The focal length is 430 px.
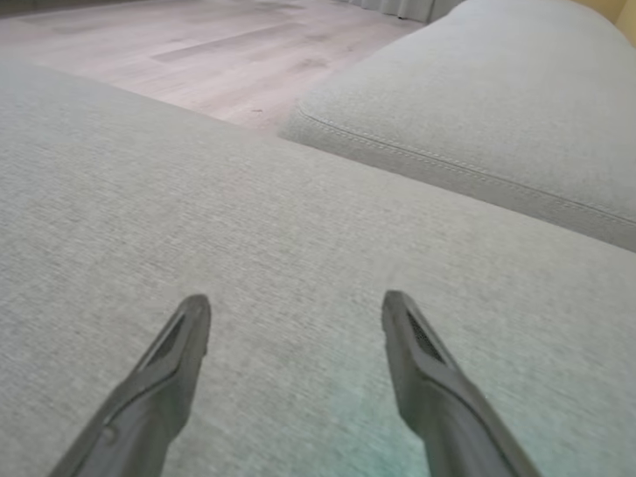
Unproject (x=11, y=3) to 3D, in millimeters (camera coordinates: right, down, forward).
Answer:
(-1495, -1155, 2053)

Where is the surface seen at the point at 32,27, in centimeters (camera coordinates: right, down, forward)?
(-118.3, -87.8, 175.2)

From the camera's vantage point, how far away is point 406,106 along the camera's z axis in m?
0.455

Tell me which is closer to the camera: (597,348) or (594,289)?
(597,348)

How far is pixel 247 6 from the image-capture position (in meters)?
2.770

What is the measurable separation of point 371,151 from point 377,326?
1.004 feet

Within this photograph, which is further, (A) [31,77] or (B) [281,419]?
(A) [31,77]

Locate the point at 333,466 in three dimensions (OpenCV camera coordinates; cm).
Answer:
(0.4, 5.6, 10.2)

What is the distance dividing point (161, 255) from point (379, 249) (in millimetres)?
88

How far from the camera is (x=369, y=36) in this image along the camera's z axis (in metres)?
2.544

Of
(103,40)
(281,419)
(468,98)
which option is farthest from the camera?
(103,40)

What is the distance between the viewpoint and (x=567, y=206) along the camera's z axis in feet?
1.258

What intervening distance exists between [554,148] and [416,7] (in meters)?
3.283

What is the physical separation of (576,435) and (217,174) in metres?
0.181

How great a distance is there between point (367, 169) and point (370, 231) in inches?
3.42

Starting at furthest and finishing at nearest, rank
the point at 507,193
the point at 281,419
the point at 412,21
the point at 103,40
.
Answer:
the point at 412,21, the point at 103,40, the point at 507,193, the point at 281,419

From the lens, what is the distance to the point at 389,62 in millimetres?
581

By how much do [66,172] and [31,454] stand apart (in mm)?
138

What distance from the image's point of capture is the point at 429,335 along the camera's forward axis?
0.090 metres

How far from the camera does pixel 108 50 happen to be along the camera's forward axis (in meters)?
1.637

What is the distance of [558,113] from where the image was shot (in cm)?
47.4

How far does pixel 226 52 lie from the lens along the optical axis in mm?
1835
